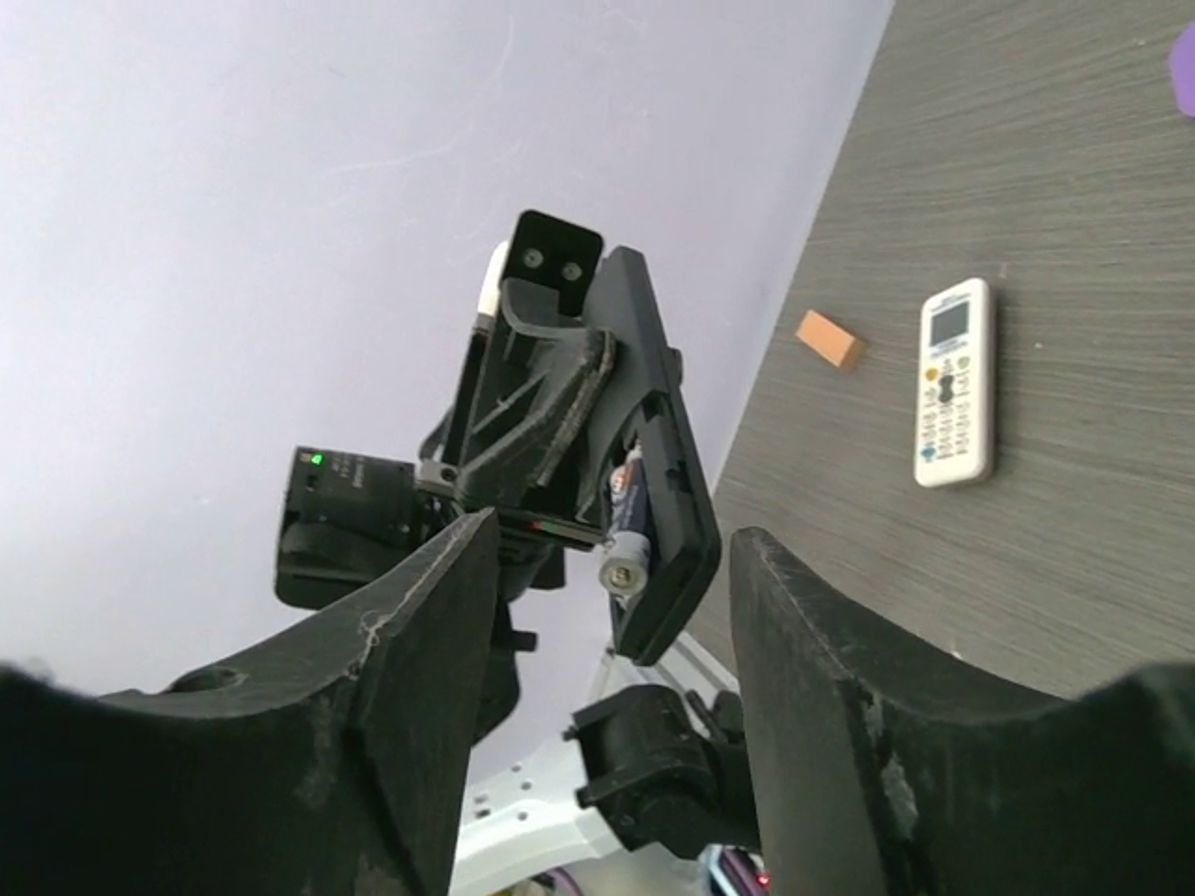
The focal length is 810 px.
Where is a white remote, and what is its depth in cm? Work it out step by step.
Position in the image: (955, 447)
Endpoints: (917, 382), (992, 382)
Size in the image = 992 - 917 = 75 px
Real size ≈ 4.8 cm
Depth = focal length * real size / size in the image = 810 * 4.8 / 75 = 51.8 cm
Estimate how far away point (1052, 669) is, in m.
0.404
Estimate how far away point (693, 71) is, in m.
0.738
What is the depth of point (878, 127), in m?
0.683
